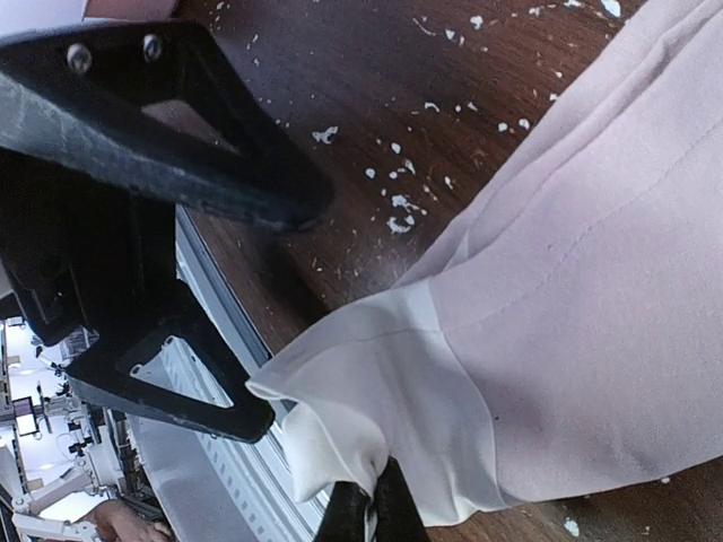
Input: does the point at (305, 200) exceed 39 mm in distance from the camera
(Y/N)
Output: Y
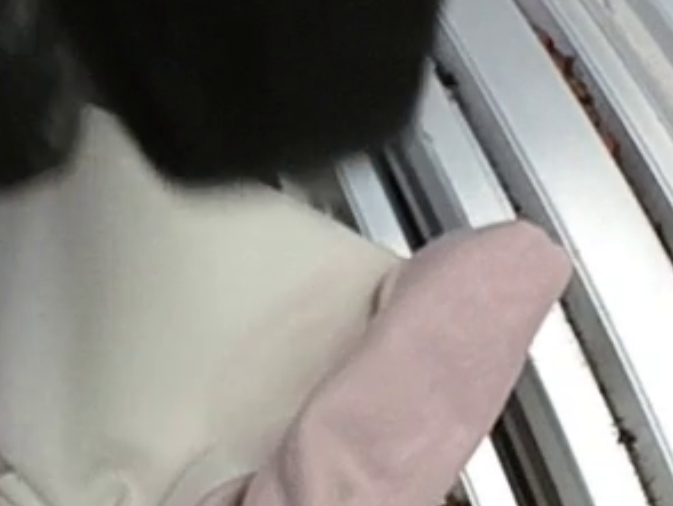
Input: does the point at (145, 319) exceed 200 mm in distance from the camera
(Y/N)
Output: N
